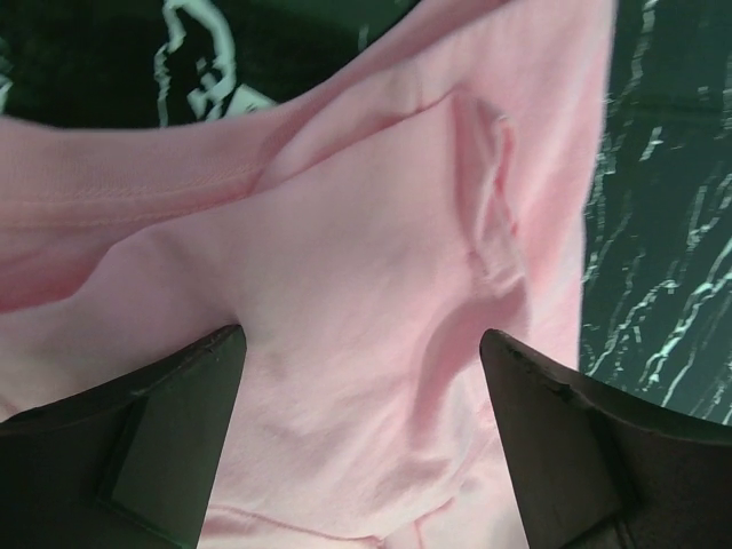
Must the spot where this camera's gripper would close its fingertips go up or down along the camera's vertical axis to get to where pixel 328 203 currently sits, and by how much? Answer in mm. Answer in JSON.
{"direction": "up", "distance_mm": 44}

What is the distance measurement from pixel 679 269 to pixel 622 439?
25.5 cm

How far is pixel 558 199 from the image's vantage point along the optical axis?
189 millimetres

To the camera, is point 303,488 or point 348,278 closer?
point 348,278

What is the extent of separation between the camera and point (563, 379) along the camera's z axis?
97mm

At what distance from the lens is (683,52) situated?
195 millimetres

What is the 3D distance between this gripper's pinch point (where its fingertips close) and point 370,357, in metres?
0.027

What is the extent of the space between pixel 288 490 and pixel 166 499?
0.098 metres

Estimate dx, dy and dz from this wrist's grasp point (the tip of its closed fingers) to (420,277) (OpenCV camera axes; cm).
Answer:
(2.2, -2.0, 2.2)

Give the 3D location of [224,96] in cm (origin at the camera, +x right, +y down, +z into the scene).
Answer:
(-4.0, -5.0, 12.3)

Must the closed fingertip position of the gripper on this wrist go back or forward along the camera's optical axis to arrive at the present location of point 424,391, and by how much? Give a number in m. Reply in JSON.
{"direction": "forward", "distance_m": 0.041}

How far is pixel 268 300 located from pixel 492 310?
9.1 cm

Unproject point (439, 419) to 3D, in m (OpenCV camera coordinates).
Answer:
(0.031, 0.061, 0.194)

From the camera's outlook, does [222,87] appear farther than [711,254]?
No

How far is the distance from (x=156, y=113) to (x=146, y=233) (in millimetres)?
33

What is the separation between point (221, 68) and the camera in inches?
4.71

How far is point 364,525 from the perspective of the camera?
21.2cm

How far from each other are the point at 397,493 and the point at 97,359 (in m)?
0.146

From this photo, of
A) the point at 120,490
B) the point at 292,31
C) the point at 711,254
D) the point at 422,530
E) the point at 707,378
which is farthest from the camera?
the point at 707,378

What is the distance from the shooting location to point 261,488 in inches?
6.91

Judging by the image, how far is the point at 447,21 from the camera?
0.140m

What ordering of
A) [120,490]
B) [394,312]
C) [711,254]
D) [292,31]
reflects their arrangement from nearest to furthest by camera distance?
[120,490]
[292,31]
[394,312]
[711,254]

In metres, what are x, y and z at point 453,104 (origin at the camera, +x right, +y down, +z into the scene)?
(0.029, -0.059, 0.151)

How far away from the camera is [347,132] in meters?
0.140

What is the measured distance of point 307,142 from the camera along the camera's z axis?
13.5 cm

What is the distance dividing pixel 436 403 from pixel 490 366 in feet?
0.183

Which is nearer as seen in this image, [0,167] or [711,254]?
[0,167]
